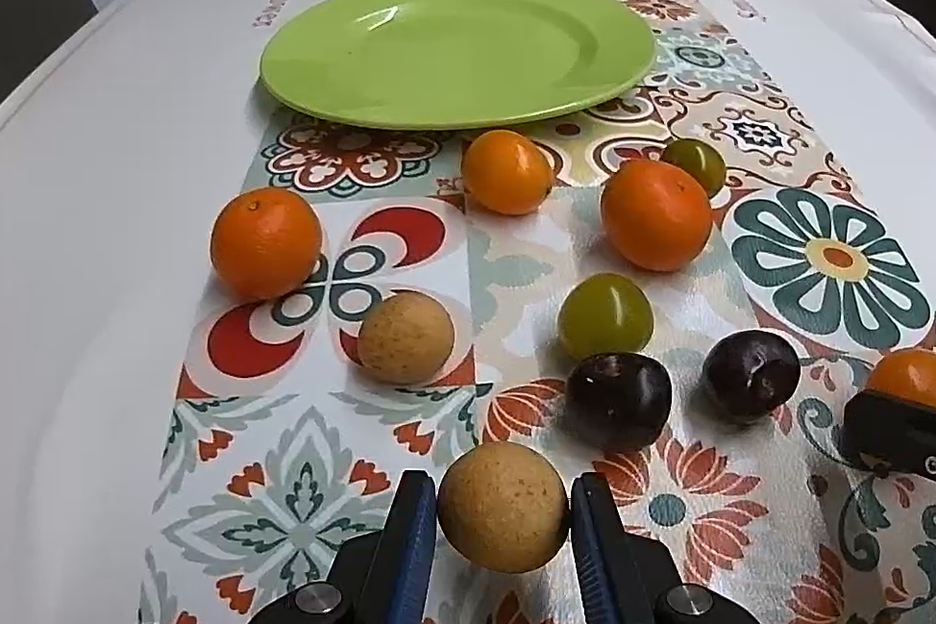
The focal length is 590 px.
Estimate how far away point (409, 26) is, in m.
0.33
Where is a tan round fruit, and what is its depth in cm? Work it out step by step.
Position in the image: (501, 494)
Edge pixels: (502, 442), (502, 571)
Size in pixels = 571 - 442 = 129 px
True size ≈ 2.7 cm
Depth = focal length * true size / size in pixels = 590 * 2.7 / 129 = 12.3 cm
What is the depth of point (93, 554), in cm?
13.5
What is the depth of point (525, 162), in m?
0.20
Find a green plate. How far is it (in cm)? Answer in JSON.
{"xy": [480, 47], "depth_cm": 30.5}
